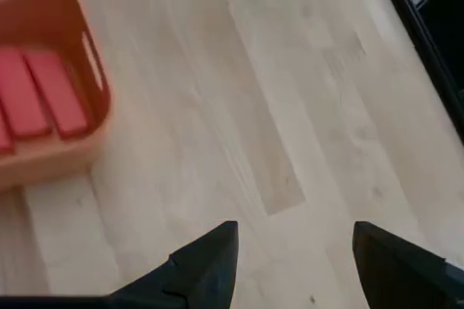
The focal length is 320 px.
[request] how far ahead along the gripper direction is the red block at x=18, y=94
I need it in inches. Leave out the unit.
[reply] 6.1
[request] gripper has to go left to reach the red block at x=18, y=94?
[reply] yep
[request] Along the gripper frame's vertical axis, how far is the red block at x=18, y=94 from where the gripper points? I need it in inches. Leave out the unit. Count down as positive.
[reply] -1.2
